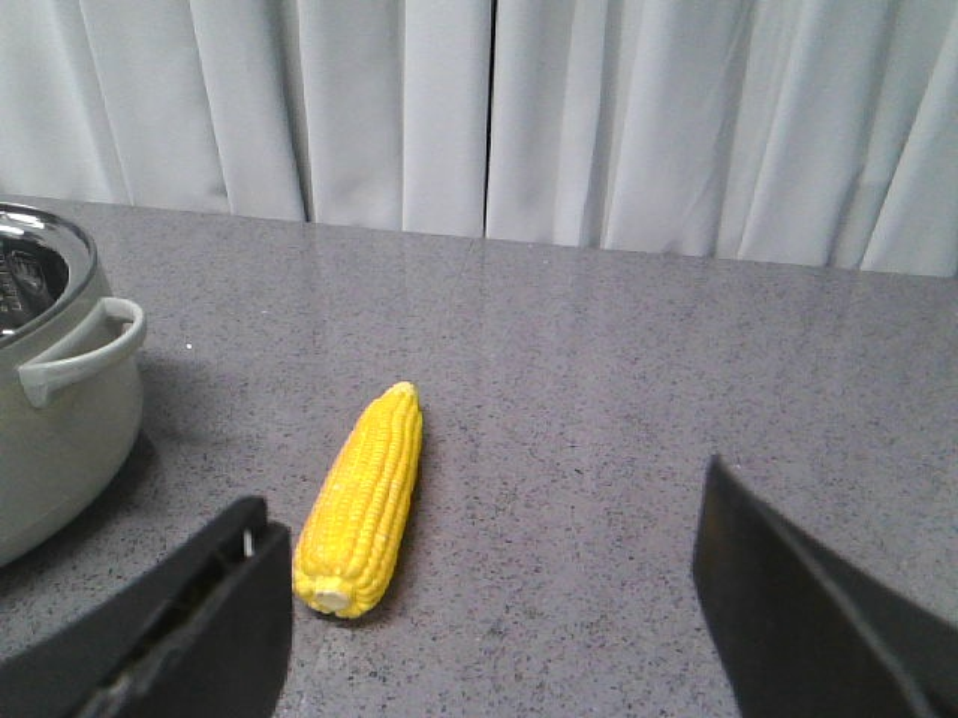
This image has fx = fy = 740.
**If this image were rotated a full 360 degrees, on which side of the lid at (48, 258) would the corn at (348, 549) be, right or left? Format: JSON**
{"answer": "right"}

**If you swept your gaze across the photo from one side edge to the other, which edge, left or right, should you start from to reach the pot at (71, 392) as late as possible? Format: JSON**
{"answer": "right"}

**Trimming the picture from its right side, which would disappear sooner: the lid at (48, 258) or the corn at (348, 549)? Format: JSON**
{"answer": "the corn"}

